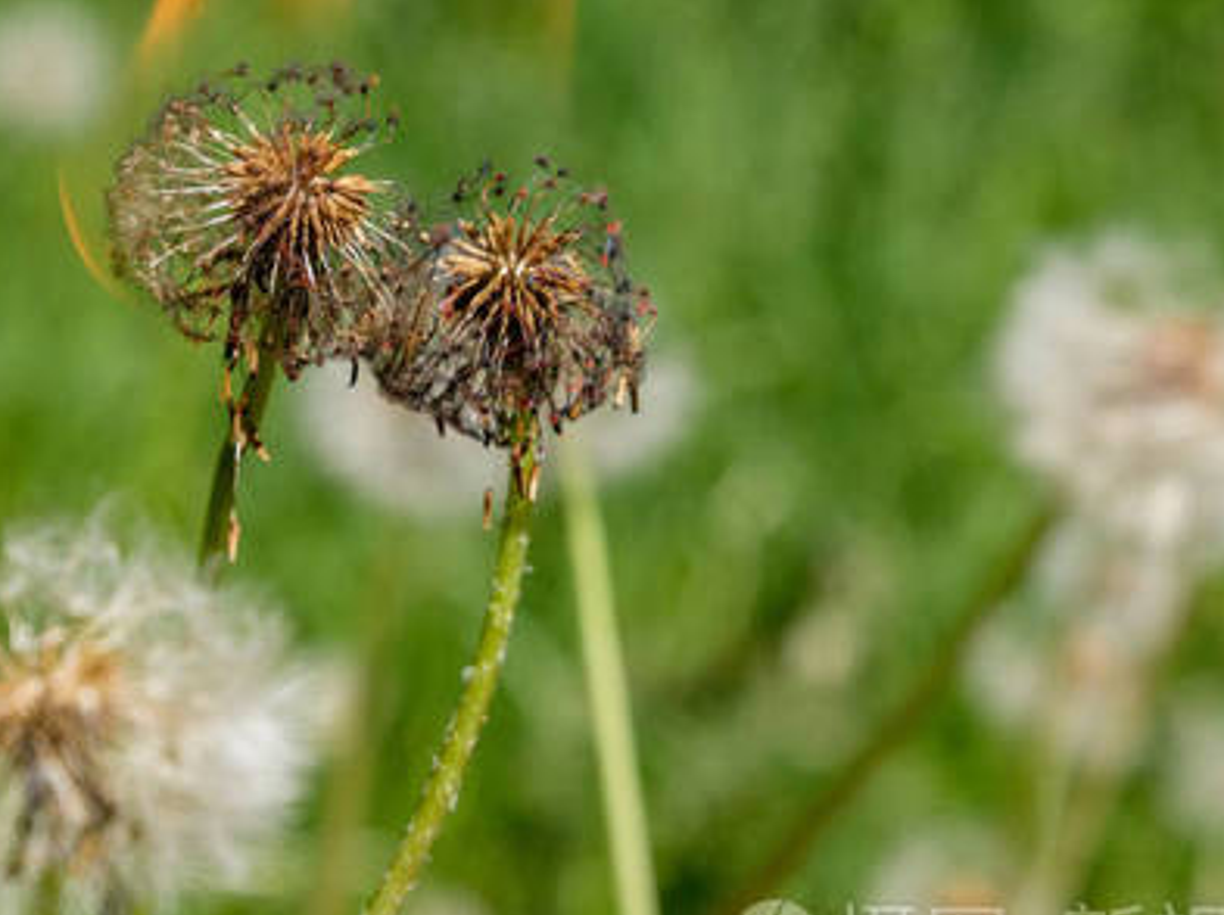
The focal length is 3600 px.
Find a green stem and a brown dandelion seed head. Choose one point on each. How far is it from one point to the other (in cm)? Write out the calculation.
Green stem: pixel (235, 455), depth ~ 27.1 cm
Brown dandelion seed head: pixel (263, 210), depth ~ 28.1 cm
Gap in the image plane ~ 1.9 cm
Depth gap = 28.1 - 27.1 = 1.0 cm
Total distance = sqrt(gap in the image plane**2 + depth gap**2) = sqrt(1.9**2 + 1.0**2) = 2.1 cm
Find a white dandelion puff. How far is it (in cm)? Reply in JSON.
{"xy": [51, 729], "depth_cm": 32.8}
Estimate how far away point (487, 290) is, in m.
0.283
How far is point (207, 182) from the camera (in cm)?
28.7
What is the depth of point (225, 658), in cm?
34.3
